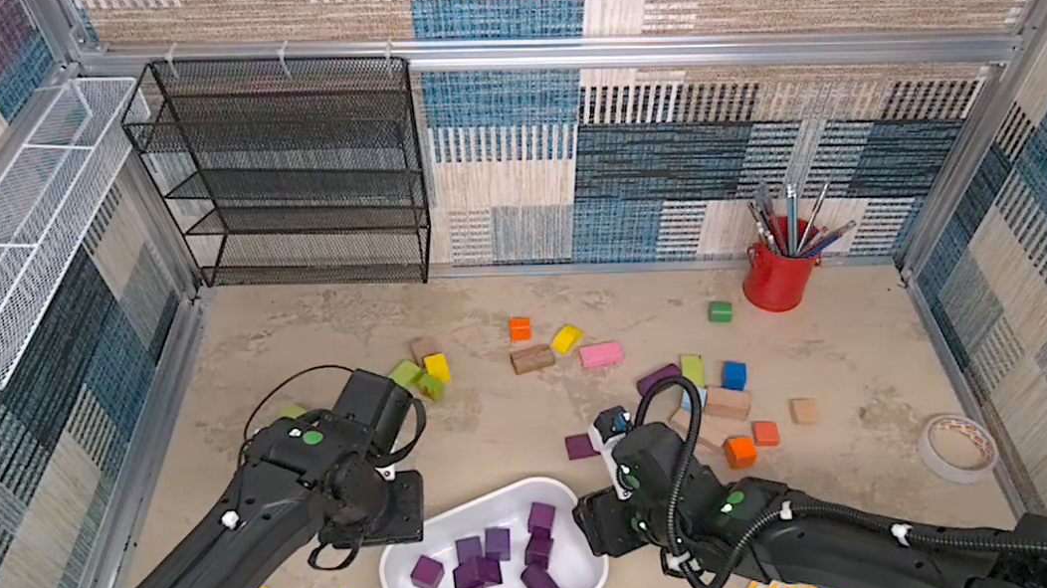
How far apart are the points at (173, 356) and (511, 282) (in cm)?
54.7
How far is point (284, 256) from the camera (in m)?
1.251
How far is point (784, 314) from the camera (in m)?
1.173
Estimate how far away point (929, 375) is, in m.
1.098
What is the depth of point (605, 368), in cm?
110.9
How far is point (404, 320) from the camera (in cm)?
117.2
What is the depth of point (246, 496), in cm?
53.4
